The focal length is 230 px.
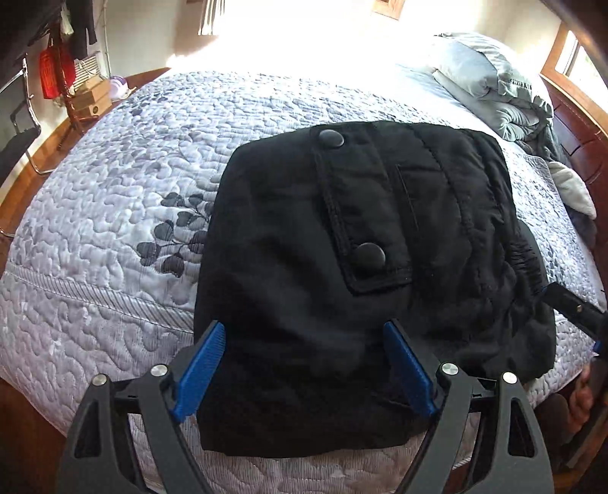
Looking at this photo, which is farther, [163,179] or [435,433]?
[163,179]

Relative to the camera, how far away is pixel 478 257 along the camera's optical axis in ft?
0.40

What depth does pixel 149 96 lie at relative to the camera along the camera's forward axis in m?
0.34

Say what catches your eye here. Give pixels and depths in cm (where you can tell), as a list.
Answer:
- quilted bedspread (114, 182): 19.7 cm
- rumpled blanket (494, 76)
- black pants (361, 266): 11.9 cm

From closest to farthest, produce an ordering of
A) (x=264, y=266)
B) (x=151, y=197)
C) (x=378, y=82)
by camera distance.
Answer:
(x=264, y=266) → (x=151, y=197) → (x=378, y=82)

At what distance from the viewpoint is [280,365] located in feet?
0.35

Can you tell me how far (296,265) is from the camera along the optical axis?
0.12m

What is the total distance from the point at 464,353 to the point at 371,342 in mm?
64

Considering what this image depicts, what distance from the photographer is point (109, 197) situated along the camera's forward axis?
0.18m

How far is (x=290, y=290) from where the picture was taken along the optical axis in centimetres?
11.9

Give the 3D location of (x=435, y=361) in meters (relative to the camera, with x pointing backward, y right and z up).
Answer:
(-0.075, 0.052, -0.041)

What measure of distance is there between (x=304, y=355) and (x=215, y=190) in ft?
0.59

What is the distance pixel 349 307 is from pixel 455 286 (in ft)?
0.23

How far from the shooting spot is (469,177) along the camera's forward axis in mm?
135

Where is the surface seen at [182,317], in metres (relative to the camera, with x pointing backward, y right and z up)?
(-0.155, -0.091, -0.044)

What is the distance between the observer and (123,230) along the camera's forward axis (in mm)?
171

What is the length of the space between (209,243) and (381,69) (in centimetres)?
106.7
